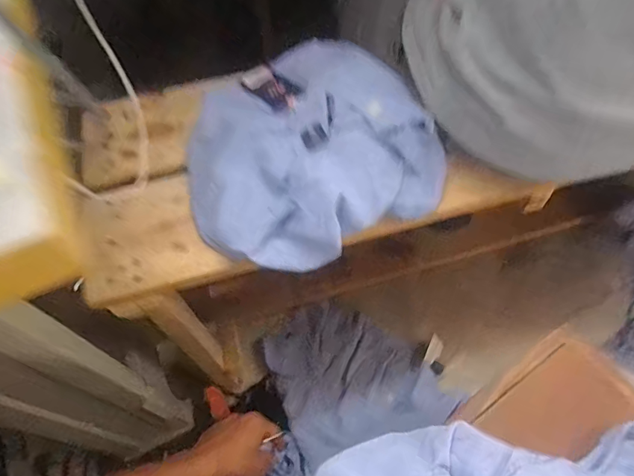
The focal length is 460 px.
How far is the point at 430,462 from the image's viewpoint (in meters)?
0.37

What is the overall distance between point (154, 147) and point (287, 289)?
0.40 meters

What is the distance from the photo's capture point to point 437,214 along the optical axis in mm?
540

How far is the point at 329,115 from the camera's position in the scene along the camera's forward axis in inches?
19.61

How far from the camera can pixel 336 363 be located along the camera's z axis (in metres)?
0.88

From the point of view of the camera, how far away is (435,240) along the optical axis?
853 millimetres

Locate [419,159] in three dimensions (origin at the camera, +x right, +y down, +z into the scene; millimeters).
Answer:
(118, -90, 525)

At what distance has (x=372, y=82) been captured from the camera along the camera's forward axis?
0.52 m

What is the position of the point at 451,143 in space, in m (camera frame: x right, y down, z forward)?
(0.155, -0.109, 0.526)

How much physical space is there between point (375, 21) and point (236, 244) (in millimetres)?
324

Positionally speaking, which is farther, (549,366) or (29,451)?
(29,451)

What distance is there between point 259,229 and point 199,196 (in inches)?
3.66

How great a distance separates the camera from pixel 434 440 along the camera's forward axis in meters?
0.39

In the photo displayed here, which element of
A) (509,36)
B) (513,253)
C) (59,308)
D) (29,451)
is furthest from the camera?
(513,253)

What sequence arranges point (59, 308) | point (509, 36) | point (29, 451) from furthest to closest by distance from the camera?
point (29, 451) > point (59, 308) > point (509, 36)

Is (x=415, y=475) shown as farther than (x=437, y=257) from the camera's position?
No

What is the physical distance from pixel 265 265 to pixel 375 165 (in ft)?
0.52

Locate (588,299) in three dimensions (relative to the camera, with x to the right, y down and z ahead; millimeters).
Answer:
(554, 126, 929)

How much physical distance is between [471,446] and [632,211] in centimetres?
49.7

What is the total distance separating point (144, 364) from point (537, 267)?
0.76m

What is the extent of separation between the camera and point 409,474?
358 mm

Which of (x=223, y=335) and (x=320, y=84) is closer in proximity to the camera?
(x=320, y=84)

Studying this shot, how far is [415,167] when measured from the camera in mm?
526
